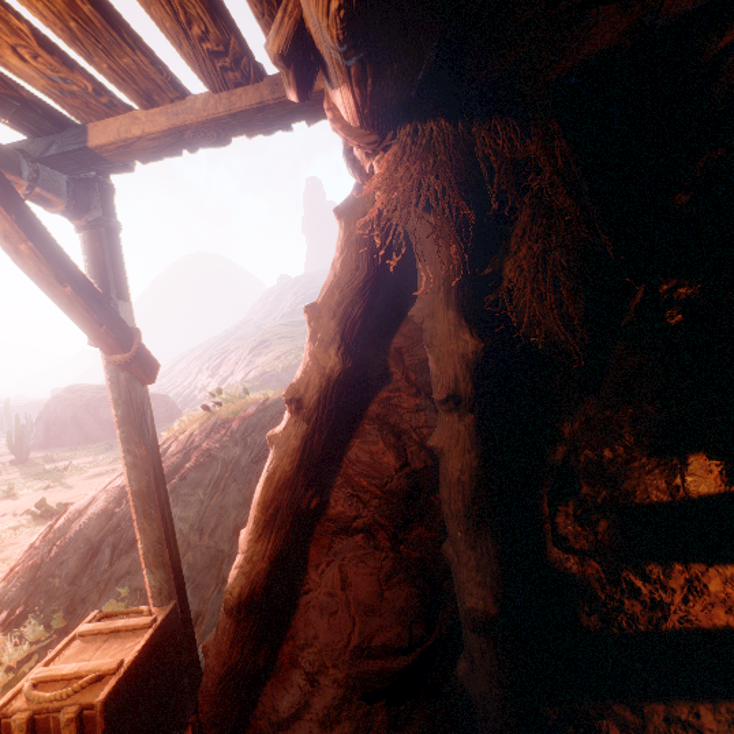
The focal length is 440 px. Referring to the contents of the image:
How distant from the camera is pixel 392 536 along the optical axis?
3136 millimetres

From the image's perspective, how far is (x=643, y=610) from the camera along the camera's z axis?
3.20 meters

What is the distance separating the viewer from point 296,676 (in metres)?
3.17

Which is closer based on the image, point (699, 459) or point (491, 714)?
point (491, 714)

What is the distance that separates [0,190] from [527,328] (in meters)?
3.26

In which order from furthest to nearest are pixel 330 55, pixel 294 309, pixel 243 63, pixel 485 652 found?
pixel 294 309, pixel 485 652, pixel 243 63, pixel 330 55

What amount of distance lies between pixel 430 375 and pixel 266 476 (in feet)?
4.33

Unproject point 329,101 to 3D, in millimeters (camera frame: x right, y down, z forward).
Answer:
(-196, -1361, 2198)

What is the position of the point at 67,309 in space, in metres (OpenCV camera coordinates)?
(-1.99, -0.39, 2.77)

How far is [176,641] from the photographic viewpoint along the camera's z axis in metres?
3.34

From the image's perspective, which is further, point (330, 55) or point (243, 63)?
point (243, 63)

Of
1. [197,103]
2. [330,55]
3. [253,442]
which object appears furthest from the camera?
[253,442]

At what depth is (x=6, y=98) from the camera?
89.3 inches

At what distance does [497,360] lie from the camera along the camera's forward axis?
3104 mm

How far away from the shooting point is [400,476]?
314 centimetres

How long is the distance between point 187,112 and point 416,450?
8.64 ft

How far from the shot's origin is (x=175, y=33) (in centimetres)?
203

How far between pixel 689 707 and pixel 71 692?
13.1ft

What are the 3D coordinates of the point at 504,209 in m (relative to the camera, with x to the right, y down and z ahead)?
(0.80, -0.93, 2.61)

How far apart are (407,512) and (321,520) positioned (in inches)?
25.4

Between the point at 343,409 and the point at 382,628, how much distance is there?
153cm

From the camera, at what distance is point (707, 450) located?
9.21 ft

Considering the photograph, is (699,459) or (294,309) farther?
(294,309)
